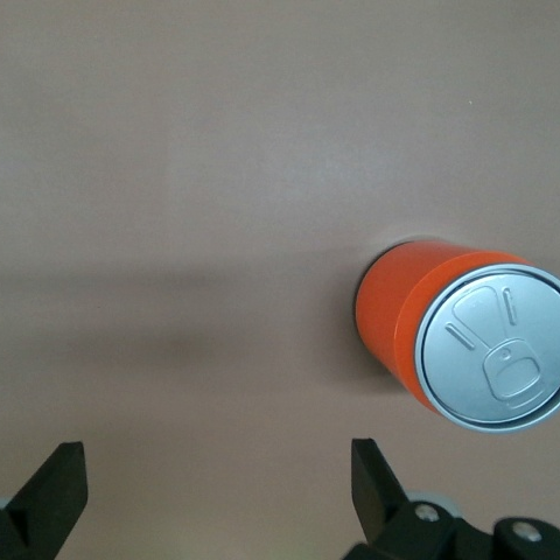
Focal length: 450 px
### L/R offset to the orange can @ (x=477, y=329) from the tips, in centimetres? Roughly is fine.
Right by 23 cm.

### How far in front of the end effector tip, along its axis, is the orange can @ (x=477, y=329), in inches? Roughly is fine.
10 in.

